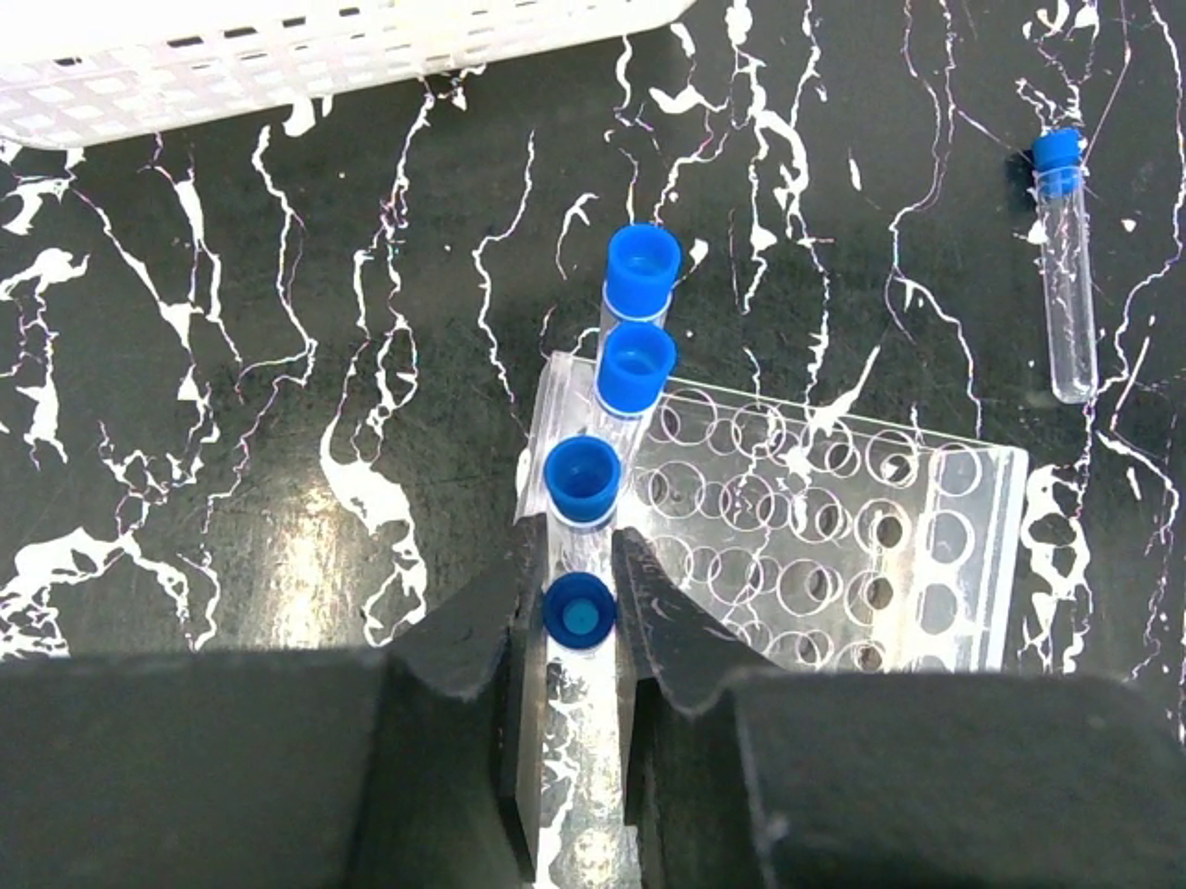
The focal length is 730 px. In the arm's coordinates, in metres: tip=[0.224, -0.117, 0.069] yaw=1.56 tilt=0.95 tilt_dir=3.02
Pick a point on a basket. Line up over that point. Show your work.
Basket: pixel (93, 73)
Going straight down, the gripper lands at: (553, 534)
Error right in the image ≈ -0.102 m
Error up in the image ≈ 0.095 m
Image right, in the arm's axes = (cos(yaw), sin(yaw)) = (cos(1.56), sin(1.56)) = (0.011, 1.000)
Image up, in the arm's axes = (-sin(yaw), cos(yaw)) = (-1.000, 0.011)
Move = error right · image right + error up · image up = -0.102 · (0.011, 1.000) + 0.095 · (-1.000, 0.011) = (-0.096, -0.101) m
Goal = tip + move = (0.224, -0.117) + (-0.096, -0.101) = (0.128, -0.218) m
Distance to move = √((-0.096)² + (-0.101)²) = 0.139 m
Lined up before the move (within 0.02 m)? 0.139 ≥ 0.02, so no
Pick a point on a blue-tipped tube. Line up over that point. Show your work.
Blue-tipped tube: pixel (1057, 152)
Going straight down, the gripper lands at: (553, 534)
Error right in the image ≈ 0.160 m
Error up in the image ≈ 0.125 m
Image right, in the arm's axes = (cos(yaw), sin(yaw)) = (cos(1.56), sin(1.56)) = (0.011, 1.000)
Image up, in the arm's axes = (-sin(yaw), cos(yaw)) = (-1.000, 0.011)
Move = error right · image right + error up · image up = 0.160 · (0.011, 1.000) + 0.125 · (-1.000, 0.011) = (-0.123, 0.161) m
Goal = tip + move = (0.224, -0.117) + (-0.123, 0.161) = (0.101, 0.044) m
Distance to move = √((-0.123)² + 0.161²) = 0.203 m
Lined up before the move (within 0.02 m)? 0.203 ≥ 0.02, so no
